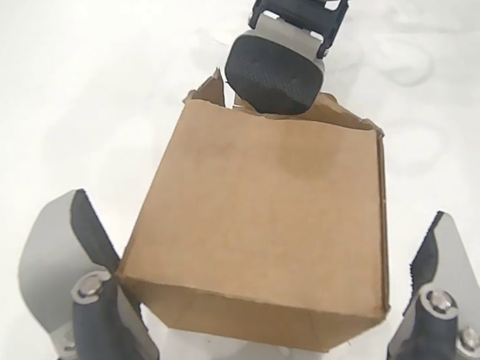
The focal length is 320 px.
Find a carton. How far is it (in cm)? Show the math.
Pixel: (271, 189)
Edges: (149, 191), (386, 237)
Size in pixels = sqrt((386 - 149)**2 + (237 - 191)**2) = 241 px
Physical size ~ 8.1 cm
Depth = focal length * physical size / size in pixels = 320 * 8.1 / 241 = 10.8 cm
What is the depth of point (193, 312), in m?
0.12
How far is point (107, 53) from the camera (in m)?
0.28
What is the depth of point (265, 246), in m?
0.10
